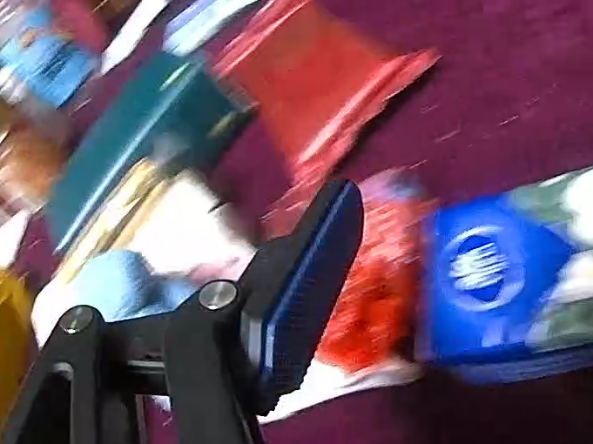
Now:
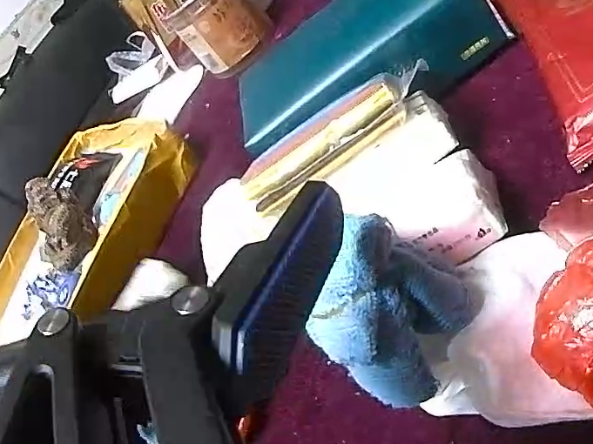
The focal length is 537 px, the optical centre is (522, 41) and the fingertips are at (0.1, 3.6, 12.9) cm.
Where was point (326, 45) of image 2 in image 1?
[103, 149]
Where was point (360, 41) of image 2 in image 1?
[126, 137]
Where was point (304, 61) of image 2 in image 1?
[89, 168]
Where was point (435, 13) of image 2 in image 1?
[182, 98]
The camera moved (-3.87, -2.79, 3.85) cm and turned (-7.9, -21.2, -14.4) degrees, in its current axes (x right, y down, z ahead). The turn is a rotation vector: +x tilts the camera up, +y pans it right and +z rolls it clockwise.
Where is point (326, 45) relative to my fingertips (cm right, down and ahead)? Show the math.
Match in image 1: (103, 149)
Lens distortion: large, but it has little effect on this depth
Without the rotation = (103, 149) rotated by (7.9, 21.2, 14.4) degrees = (358, -4)
Parallax in y = -4 − 45 = -49 px
Pixels from centre = -4 − 41 = -45 px
Depth = (focal length × move down − pixels from centre × move ahead) ÷ parallax = (537 × (-2.79) − (-45) × 3.85) ÷ (-49) = (-1498.23 − (-173.25)) ÷ (-49) = -1324.98 ÷ (-49) = 27.0 cm
Right of the camera ≈ -10.4 cm
Down from the camera ≈ 0.2 cm
From the fingertips = (right, down, depth) − fingertips = (-10.4, 0.2, 27.0) − (0.1, 3.6, 12.9) = (-10.5, -3.4, 14.1) cm
Between the fingers? no
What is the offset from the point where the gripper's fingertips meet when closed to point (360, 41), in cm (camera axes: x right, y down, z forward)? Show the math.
Match in image 1: (126, 137)
Lens distortion: large, but it has little effect on this depth
Without the rotation = (126, 137) rotated by (7.9, 21.2, 14.4) degrees = (375, -9)
Parallax in y = -9 − 41 = -50 px
Pixels from centre = -9 − 41 = -50 px
Depth = (focal length × move down − pixels from centre × move ahead) ÷ parallax = (537 × (-2.79) − (-50) × 3.85) ÷ (-50) = (-1498.23 − (-192.5)) ÷ (-50) = -1305.73 ÷ (-50) = 26.1 cm
Right of the camera ≈ -8.2 cm
Down from the camera ≈ 0.0 cm
From the fingertips = (right, down, depth) − fingertips = (-8.2, 0.0, 26.1) − (0.1, 3.6, 12.9) = (-8.3, -3.6, 13.2) cm
Between the fingers? no
